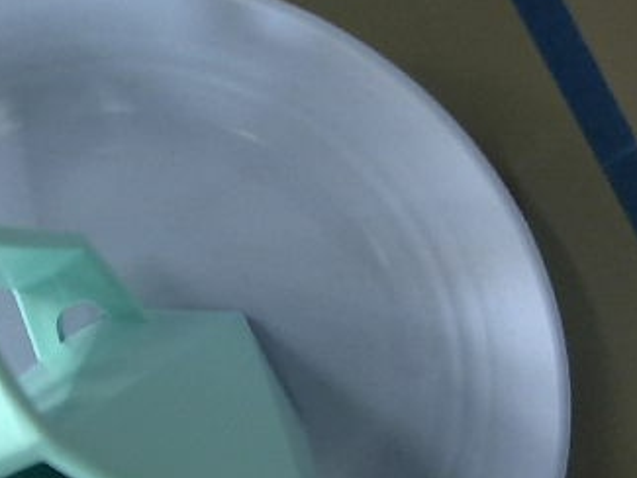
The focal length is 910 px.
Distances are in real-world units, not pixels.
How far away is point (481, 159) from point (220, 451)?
8.5 centimetres

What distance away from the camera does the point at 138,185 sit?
0.692 feet

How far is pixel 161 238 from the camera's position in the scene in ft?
0.702

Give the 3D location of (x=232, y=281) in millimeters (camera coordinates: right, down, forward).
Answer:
(-21, 10, 216)

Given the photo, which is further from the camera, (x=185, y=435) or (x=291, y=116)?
(x=291, y=116)

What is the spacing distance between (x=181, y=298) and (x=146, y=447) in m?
0.094

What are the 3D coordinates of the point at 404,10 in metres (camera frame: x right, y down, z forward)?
(0.019, -0.051, 0.208)

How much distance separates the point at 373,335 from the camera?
8.62 inches

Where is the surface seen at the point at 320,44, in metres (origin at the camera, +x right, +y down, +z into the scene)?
(0.000, -0.040, 0.186)

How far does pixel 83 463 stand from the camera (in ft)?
0.369

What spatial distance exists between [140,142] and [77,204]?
0.071 ft

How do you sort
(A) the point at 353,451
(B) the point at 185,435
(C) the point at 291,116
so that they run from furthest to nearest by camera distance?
(A) the point at 353,451, (C) the point at 291,116, (B) the point at 185,435

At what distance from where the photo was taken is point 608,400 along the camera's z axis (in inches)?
9.01

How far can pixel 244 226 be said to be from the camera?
21.4 centimetres

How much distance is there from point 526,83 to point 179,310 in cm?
9.6

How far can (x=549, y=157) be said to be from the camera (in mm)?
216

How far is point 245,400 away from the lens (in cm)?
16.7

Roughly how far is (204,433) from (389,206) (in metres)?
0.084

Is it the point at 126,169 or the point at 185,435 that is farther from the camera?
the point at 126,169

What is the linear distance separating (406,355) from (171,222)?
0.064m

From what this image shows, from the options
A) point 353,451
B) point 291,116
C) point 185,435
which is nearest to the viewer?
point 185,435

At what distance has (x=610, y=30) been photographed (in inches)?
8.27
